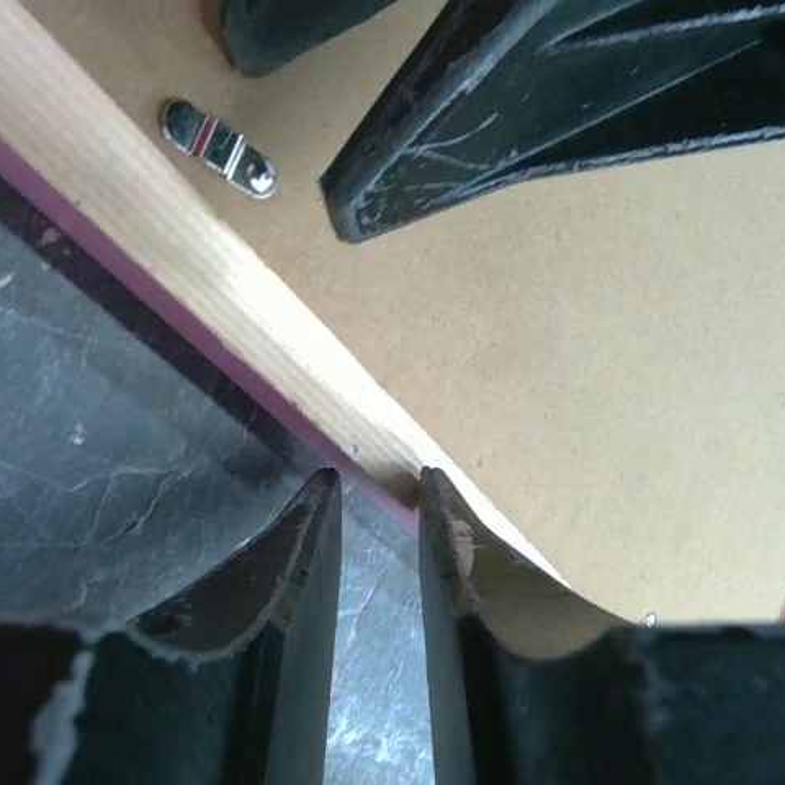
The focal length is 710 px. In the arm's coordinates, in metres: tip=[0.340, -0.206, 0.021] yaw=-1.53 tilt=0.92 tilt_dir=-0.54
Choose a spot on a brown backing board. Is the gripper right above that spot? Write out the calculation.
Brown backing board: pixel (632, 327)
Where the gripper would land: (367, 479)
Error right in the image ≈ 0.100 m
Error up in the image ≈ 0.028 m
Image right, in the arm's axes = (cos(yaw), sin(yaw)) = (cos(-1.53), sin(-1.53)) = (0.041, -0.999)
Image up, in the arm's axes = (-sin(yaw), cos(yaw)) = (0.999, 0.041)
Move = error right · image right + error up · image up = 0.100 · (0.041, -0.999) + 0.028 · (0.999, 0.041) = (0.032, -0.099) m
Target = tip + move = (0.340, -0.206) + (0.032, -0.099) = (0.372, -0.305) m
Length of the move = √(0.032² + (-0.099)²) = 0.104 m
Lined up (within 0.02 m)? 0.104 ≥ 0.02, so no
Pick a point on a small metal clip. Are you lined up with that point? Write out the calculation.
Small metal clip: pixel (198, 131)
Where the gripper would land: (367, 479)
Error right in the image ≈ -0.034 m
Error up in the image ≈ 0.067 m
Image right, in the arm's axes = (cos(yaw), sin(yaw)) = (cos(-1.53), sin(-1.53)) = (0.041, -0.999)
Image up, in the arm's axes = (-sin(yaw), cos(yaw)) = (0.999, 0.041)
Move = error right · image right + error up · image up = -0.034 · (0.041, -0.999) + 0.067 · (0.999, 0.041) = (0.066, 0.037) m
Target = tip + move = (0.340, -0.206) + (0.066, 0.037) = (0.406, -0.169) m
Length of the move = √(0.066² + 0.037²) = 0.076 m
Lined up (within 0.02 m)? 0.076 ≥ 0.02, so no
